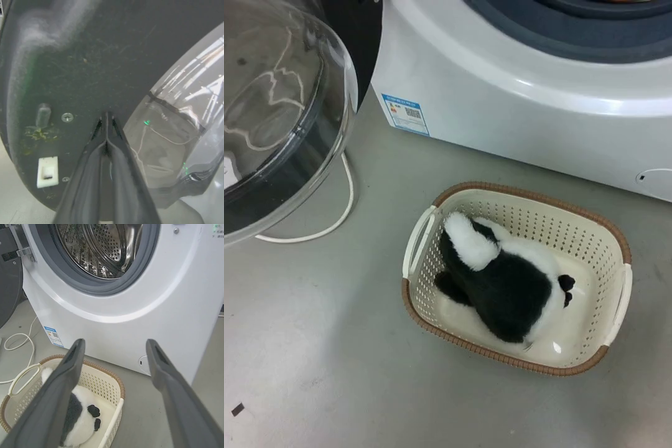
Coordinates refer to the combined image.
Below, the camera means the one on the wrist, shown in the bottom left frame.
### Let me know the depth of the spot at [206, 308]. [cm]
approximately 31.2 cm

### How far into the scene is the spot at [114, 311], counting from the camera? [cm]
approximately 44.6 cm

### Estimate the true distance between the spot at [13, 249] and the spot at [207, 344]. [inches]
approximately 22.1 in

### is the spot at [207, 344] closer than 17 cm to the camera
no

